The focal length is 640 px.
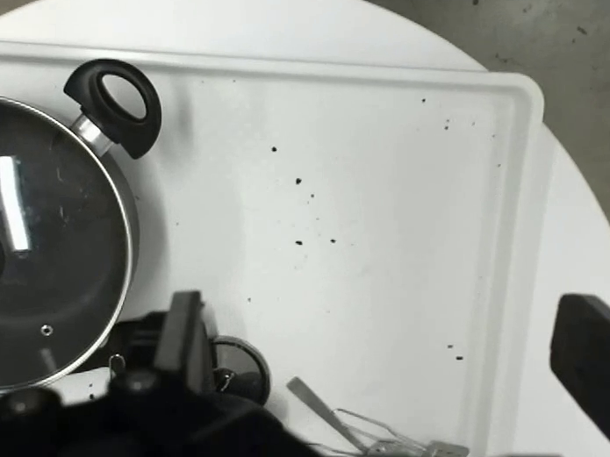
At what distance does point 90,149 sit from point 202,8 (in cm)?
18.8

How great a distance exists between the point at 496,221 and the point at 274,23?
0.275 meters

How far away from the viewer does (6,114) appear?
1.698ft

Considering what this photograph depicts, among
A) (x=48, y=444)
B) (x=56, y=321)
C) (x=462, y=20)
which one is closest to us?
(x=48, y=444)

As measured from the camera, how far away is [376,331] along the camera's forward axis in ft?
2.049

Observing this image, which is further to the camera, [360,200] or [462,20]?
[462,20]

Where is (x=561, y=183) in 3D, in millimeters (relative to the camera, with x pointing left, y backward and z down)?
(-234, -614, -41)

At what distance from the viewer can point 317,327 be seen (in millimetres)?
621

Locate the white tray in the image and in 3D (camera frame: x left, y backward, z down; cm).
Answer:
(376, 179), at (-6.6, -60.9, -4.6)

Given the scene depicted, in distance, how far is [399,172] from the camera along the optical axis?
2.001ft

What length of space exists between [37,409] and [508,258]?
554 mm

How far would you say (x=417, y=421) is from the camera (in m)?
0.638

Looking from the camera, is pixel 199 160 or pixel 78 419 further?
pixel 199 160

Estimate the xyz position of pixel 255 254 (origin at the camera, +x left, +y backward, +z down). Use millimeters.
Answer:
(47, -611, 25)

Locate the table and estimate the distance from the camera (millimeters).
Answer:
(218, 9), 590 millimeters

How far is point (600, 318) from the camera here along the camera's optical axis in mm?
147

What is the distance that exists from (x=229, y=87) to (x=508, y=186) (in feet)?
0.889

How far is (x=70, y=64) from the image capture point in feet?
1.901

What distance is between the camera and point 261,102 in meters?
0.593
